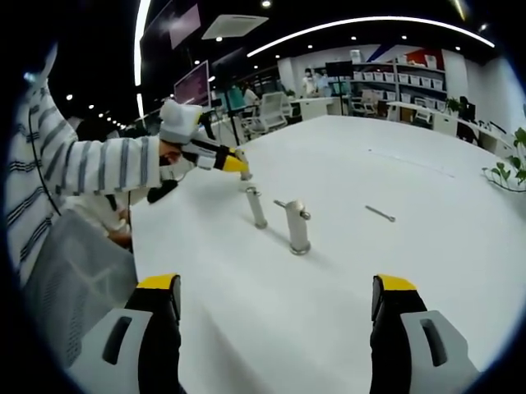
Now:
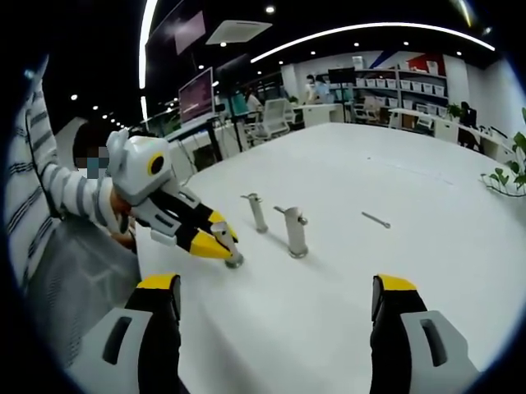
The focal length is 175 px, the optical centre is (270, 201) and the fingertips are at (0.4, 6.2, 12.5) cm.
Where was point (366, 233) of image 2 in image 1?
[370, 227]
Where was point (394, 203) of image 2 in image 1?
[397, 196]
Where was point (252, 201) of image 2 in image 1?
[250, 195]
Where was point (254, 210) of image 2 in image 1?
[252, 204]
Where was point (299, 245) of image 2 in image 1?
[301, 241]
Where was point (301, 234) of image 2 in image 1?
[303, 229]
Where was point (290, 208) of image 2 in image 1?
[291, 202]
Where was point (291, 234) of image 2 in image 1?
[292, 229]
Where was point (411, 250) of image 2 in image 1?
[415, 245]
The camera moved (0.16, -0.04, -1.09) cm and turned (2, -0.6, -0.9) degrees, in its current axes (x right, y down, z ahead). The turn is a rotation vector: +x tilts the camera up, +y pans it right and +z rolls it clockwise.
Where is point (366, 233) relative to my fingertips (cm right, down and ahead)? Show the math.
Match in image 1: (370, 227)
Lens distortion: too large to triangulate
Estimated depth ≈ 21.7 cm
Right of the camera ≈ 13.5 cm
Down from the camera ≈ 4.6 cm
Offset = (right, down, depth) − fingertips = (13.5, 4.6, 21.7) − (0.4, 6.2, 12.5) = (13.1, -1.6, 9.2) cm
Between the fingers? no
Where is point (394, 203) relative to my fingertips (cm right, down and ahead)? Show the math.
Match in image 1: (397, 196)
Lens distortion: too large to triangulate
Estimated depth ≈ 25.2 cm
Right of the camera ≈ 21.8 cm
Down from the camera ≈ 0.5 cm
Offset = (right, down, depth) − fingertips = (21.8, 0.5, 25.2) − (0.4, 6.2, 12.5) = (21.4, -5.7, 12.7) cm
Between the fingers? no
